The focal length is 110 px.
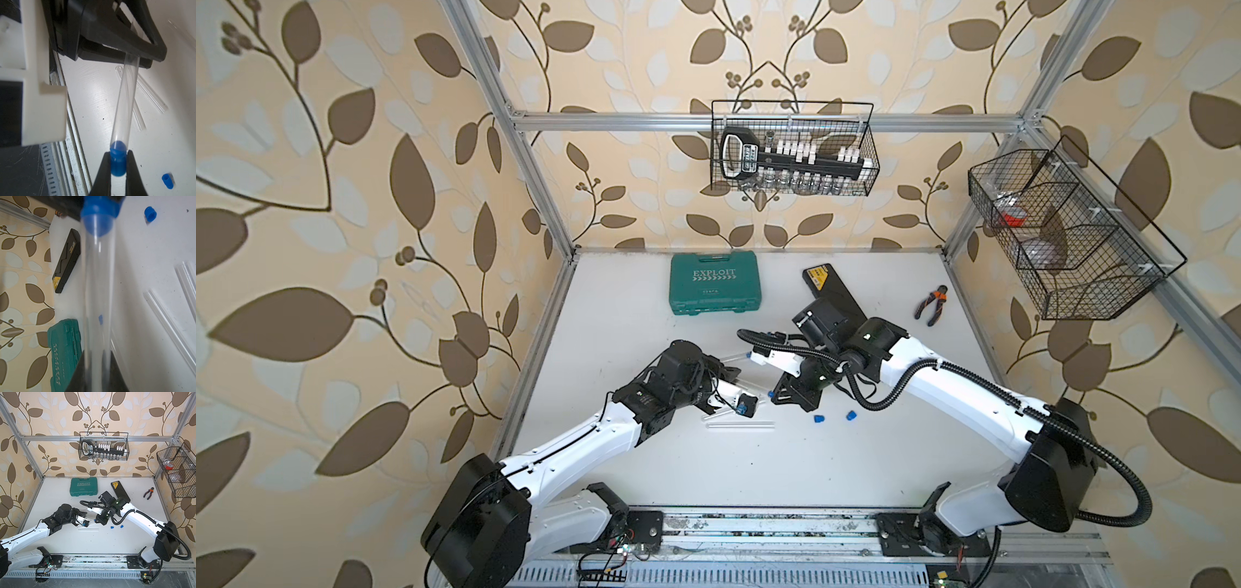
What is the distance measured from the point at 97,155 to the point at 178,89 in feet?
0.768

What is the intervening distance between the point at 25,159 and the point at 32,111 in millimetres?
386

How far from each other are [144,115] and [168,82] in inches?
3.30

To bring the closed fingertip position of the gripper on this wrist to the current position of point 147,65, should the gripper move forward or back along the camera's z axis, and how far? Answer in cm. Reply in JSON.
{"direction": "forward", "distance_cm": 2.1}

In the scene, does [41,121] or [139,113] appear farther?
[139,113]

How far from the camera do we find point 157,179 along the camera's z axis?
21.4cm

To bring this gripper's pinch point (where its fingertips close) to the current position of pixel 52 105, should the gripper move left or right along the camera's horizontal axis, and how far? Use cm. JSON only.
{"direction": "left", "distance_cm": 4.1}

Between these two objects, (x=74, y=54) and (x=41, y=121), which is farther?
(x=74, y=54)

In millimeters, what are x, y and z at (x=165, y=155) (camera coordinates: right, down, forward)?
(140, 112, 210)

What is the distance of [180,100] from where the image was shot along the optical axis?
0.667 ft

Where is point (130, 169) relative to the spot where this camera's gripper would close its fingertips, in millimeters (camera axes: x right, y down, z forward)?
(6, -4, -23)

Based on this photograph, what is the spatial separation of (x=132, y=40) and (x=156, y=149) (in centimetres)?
22.2

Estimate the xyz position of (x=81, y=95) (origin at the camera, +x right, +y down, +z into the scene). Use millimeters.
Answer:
(-40, -6, 302)

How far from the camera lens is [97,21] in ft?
0.227

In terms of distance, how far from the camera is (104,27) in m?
0.072

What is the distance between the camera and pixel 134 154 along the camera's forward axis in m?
0.237

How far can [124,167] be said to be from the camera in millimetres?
83

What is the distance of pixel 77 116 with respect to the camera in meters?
0.304

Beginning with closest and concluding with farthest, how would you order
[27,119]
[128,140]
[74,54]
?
[27,119], [128,140], [74,54]

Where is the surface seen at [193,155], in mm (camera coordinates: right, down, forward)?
(187, 105, 189)

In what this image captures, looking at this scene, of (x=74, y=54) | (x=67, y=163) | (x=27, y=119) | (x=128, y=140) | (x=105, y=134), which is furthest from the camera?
(x=67, y=163)

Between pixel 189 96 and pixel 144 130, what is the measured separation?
0.371ft

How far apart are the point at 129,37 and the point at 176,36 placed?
213 millimetres

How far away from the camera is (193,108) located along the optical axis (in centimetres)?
19.3

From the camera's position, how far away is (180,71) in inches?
8.09

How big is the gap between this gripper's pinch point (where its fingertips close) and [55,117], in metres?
0.062
